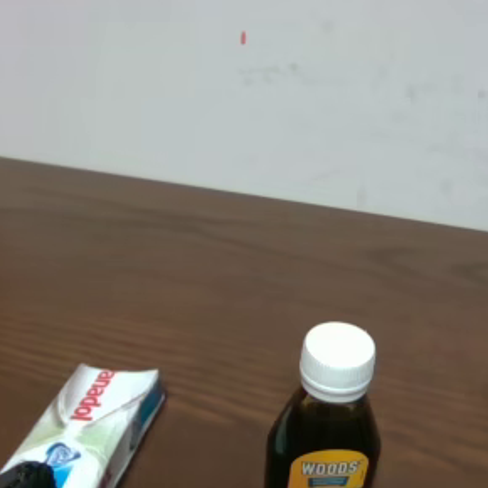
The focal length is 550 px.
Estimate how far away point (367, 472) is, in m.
0.249
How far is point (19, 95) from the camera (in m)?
0.616
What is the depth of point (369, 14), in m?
0.509
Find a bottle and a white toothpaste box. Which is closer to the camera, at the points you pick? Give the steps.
Bottle: at (323, 445), depth ≈ 23.2 cm
White toothpaste box: at (88, 433), depth ≈ 27.3 cm
Compare the depths: 23.2 < 27.3
Closer: bottle
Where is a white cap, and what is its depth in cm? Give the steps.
Position in the image: (339, 344)
Edge pixels: (337, 322), (337, 401)
Span in pixels = 401 - 322 = 79 px
True span ≈ 3.3 cm
Depth = focal length · true span / span in pixels = 550 · 3.3 / 79 = 23.0 cm
